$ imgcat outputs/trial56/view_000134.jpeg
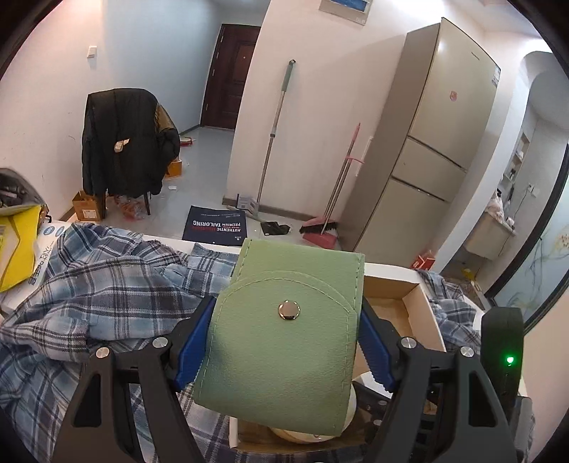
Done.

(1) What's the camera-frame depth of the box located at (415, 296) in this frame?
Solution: The box located at (415, 296) has a depth from the camera of 0.26 m.
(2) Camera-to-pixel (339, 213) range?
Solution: The estimated depth of pixel (339, 213) from the camera is 1.71 m.
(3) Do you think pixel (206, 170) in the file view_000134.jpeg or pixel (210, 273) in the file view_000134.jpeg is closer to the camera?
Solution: Looking at pixel (206, 170) in the file view_000134.jpeg and pixel (210, 273) in the file view_000134.jpeg, what sits nearer the lens is pixel (210, 273) in the file view_000134.jpeg.
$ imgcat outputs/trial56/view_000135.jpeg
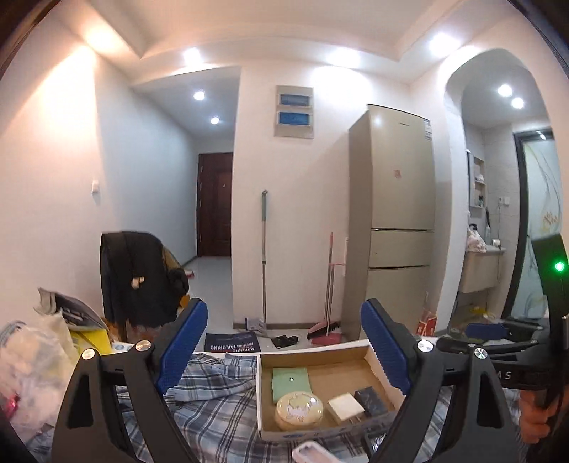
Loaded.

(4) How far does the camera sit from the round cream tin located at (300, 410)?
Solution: The range from the camera to the round cream tin located at (300, 410) is 0.24 m.
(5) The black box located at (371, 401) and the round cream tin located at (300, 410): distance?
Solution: The segment joining the black box located at (371, 401) and the round cream tin located at (300, 410) has a length of 0.13 m.
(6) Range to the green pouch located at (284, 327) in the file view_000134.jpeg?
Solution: The scene depth at the green pouch located at (284, 327) in the file view_000134.jpeg is 0.09 m.
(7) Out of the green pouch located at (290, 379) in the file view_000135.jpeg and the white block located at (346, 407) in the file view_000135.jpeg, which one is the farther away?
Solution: Of the green pouch located at (290, 379) in the file view_000135.jpeg and the white block located at (346, 407) in the file view_000135.jpeg, the more remote from the camera is the green pouch.
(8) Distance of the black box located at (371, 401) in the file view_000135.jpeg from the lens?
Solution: The black box located at (371, 401) in the file view_000135.jpeg is at a depth of 0.28 m.
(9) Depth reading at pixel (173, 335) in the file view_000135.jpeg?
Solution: The camera is separated from pixel (173, 335) in the file view_000135.jpeg by 0.08 m.
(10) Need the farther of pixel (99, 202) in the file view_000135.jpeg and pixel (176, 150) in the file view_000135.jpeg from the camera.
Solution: Of the two, pixel (99, 202) in the file view_000135.jpeg and pixel (176, 150) in the file view_000135.jpeg, the farther is pixel (176, 150) in the file view_000135.jpeg.
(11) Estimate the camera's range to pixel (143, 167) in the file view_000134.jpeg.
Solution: The z-distance from the camera to pixel (143, 167) in the file view_000134.jpeg is 0.99 m.
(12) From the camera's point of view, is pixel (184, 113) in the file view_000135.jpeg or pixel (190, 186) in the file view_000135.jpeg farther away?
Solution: Between pixel (190, 186) in the file view_000135.jpeg and pixel (184, 113) in the file view_000135.jpeg, the object deeper in the scene is pixel (190, 186) in the file view_000135.jpeg.
